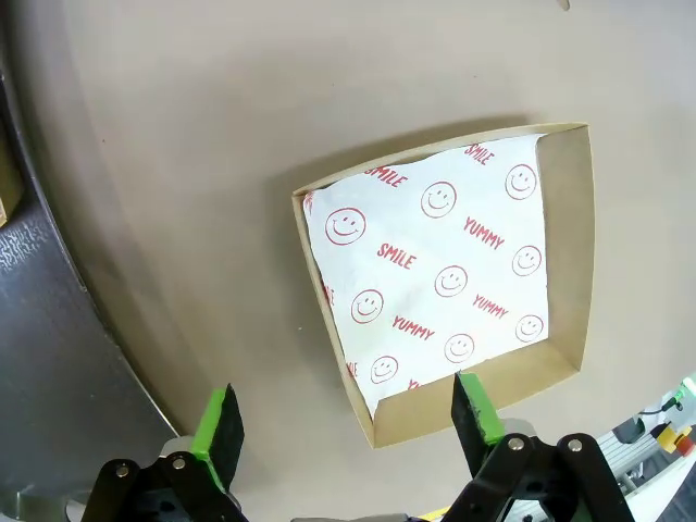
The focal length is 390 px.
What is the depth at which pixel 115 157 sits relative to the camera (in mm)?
147

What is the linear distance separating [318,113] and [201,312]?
0.11m

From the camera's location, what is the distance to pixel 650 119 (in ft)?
0.57

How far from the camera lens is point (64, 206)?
0.15m

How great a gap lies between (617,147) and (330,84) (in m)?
0.16

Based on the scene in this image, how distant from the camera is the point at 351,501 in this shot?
0.26 m

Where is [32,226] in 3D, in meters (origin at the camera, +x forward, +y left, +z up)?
(0.148, 0.154, 0.019)

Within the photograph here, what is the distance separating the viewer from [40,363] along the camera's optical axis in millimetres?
176

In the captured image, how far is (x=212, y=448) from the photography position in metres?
0.10

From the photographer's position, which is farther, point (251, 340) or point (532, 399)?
point (532, 399)

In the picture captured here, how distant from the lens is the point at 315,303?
0.19 m

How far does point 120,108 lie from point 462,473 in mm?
319

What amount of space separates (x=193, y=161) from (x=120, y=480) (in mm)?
125

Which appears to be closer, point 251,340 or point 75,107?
point 75,107

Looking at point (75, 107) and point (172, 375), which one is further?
point (172, 375)

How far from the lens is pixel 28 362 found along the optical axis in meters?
0.17

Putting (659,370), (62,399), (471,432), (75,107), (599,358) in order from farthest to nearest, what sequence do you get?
(659,370), (599,358), (62,399), (75,107), (471,432)

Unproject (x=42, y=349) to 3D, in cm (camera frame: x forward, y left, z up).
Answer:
(17.3, 17.4, -4.8)

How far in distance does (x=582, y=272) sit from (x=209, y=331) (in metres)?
0.19

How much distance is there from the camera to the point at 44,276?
15.8cm

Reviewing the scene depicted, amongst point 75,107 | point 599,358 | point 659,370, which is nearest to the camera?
point 75,107

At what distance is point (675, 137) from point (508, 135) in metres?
0.15

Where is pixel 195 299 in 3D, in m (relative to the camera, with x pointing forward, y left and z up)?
(0.179, 0.073, -0.016)
